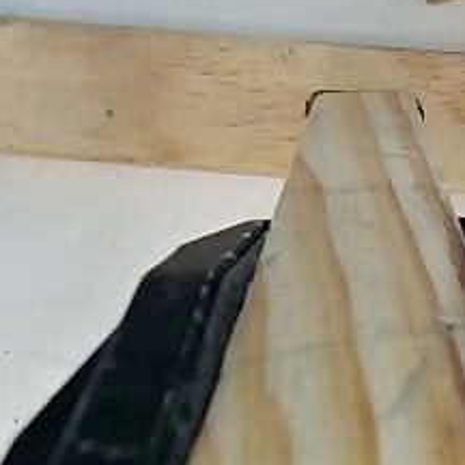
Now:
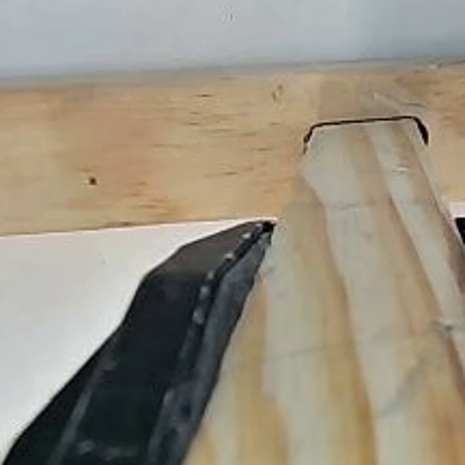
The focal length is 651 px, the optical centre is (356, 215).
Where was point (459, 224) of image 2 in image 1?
on the gripper
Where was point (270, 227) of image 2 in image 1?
on the gripper
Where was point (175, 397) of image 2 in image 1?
on the gripper
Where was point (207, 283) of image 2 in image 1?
on the gripper
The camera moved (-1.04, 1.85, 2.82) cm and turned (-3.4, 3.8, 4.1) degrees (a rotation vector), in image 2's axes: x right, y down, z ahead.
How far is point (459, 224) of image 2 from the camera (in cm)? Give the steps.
In image 1: it moves with the camera, so can't triangulate
Estimated depth ~ 9.5 cm
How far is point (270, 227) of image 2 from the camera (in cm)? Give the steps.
In image 1: it moves with the camera, so can't triangulate
Estimated depth ~ 9.4 cm
